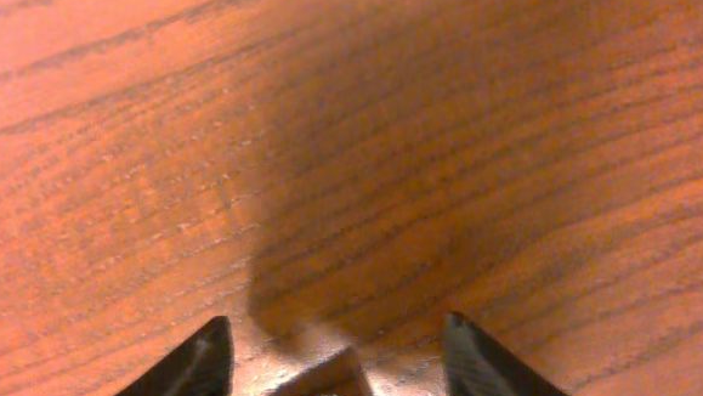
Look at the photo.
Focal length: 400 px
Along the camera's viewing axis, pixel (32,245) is 0.117 m out.
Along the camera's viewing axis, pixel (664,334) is 0.092 m out.
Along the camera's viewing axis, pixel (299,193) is 0.104 m out.
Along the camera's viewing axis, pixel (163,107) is 0.109 m out.
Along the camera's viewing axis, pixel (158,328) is 0.111 m out.
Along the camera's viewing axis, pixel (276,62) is 0.103 m out.
